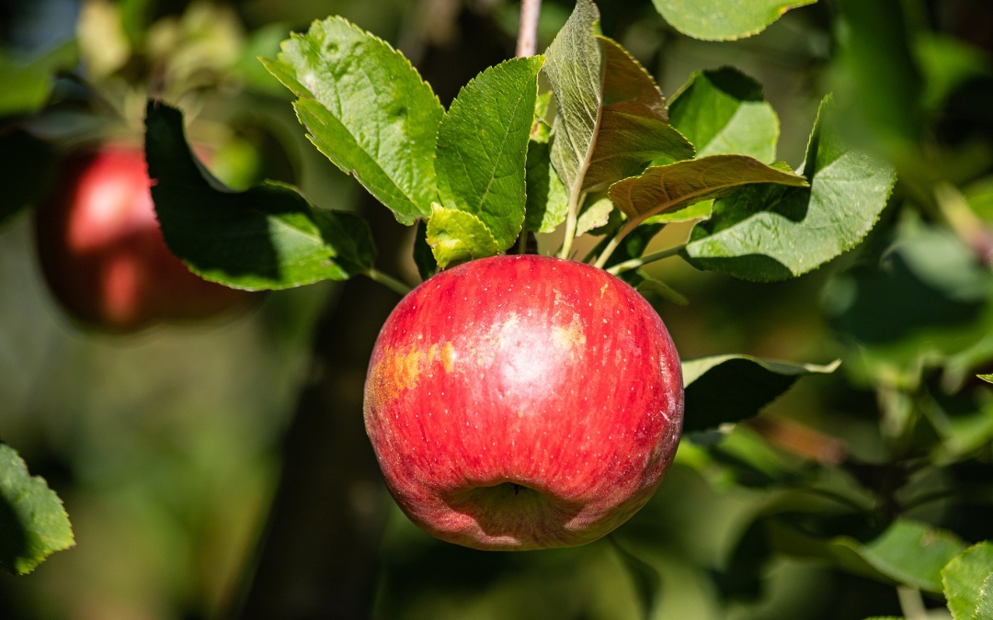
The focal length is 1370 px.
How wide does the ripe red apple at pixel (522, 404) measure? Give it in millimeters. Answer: Approx. 71 mm.
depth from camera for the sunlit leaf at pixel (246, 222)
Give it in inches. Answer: Approx. 14.6 in.
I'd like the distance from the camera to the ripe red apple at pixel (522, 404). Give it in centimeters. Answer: Approx. 30.2 cm.
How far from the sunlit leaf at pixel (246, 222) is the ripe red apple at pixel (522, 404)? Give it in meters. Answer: Approx. 0.109 m.
